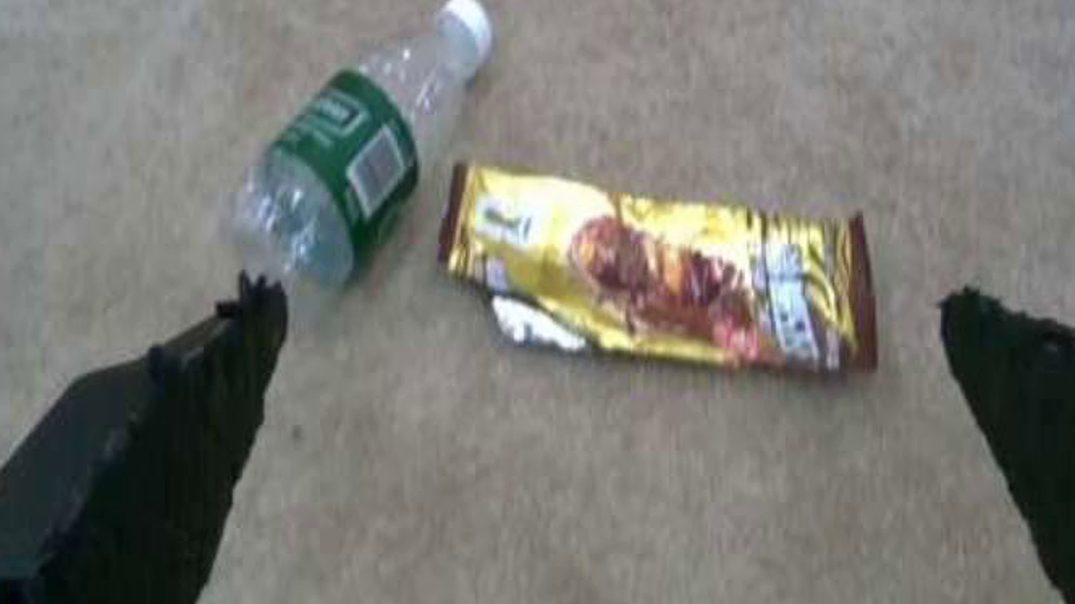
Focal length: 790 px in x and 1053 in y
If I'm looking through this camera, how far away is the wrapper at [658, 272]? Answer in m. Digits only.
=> 0.382
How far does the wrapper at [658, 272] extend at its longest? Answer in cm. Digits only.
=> 20.8
